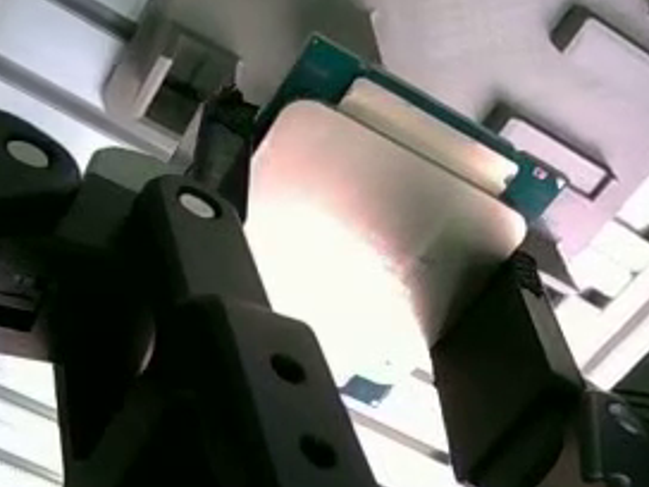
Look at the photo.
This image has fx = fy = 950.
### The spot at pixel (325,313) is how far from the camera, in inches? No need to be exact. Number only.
6

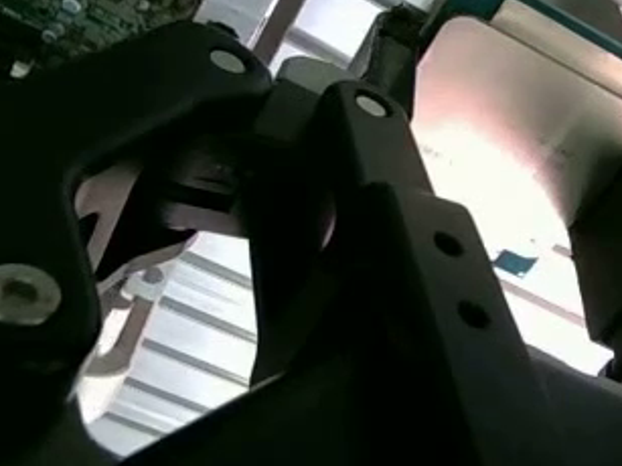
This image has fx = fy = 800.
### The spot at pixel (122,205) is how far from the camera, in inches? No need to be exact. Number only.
4

